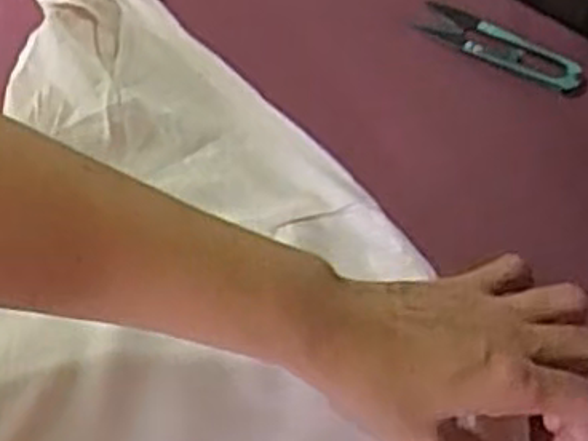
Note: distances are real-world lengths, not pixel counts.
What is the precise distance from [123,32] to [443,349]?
281 mm

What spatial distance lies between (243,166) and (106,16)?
4.89 inches

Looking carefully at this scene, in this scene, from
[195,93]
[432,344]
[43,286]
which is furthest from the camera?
[195,93]

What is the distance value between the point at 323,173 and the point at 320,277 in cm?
12.9

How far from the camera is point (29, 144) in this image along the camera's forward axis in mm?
361

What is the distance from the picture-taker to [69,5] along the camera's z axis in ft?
1.873

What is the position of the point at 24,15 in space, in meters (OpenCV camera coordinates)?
(-0.167, -0.127, 0.610)

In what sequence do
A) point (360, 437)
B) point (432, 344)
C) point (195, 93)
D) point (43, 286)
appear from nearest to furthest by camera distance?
point (43, 286) < point (432, 344) < point (360, 437) < point (195, 93)

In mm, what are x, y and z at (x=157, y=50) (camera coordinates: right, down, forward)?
(-79, -98, 566)

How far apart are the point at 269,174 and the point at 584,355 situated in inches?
7.69

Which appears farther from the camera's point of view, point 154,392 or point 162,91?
point 162,91

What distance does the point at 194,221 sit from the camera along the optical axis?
38.2 centimetres

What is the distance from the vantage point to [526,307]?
445 mm

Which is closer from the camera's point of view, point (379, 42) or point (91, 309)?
point (91, 309)

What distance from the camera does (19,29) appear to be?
2.011 feet

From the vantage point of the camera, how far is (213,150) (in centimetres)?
54.9

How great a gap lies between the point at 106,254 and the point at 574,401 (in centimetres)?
21.0

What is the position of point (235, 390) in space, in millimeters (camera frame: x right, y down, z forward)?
(-29, 84, 480)

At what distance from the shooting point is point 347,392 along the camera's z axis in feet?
1.312

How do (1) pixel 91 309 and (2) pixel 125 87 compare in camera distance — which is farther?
(2) pixel 125 87

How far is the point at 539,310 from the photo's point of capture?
444mm

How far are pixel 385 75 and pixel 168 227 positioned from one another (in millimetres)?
250

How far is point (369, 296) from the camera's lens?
0.420m
